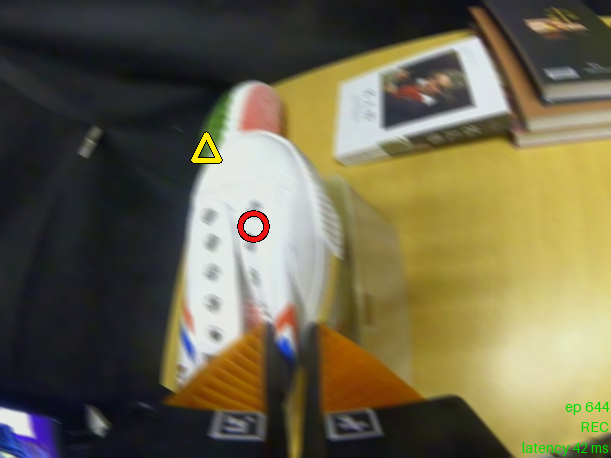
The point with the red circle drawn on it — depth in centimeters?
~15.6 cm
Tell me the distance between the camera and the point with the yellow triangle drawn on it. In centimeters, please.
~56.1 cm
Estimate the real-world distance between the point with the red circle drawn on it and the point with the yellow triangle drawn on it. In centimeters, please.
~46.8 cm
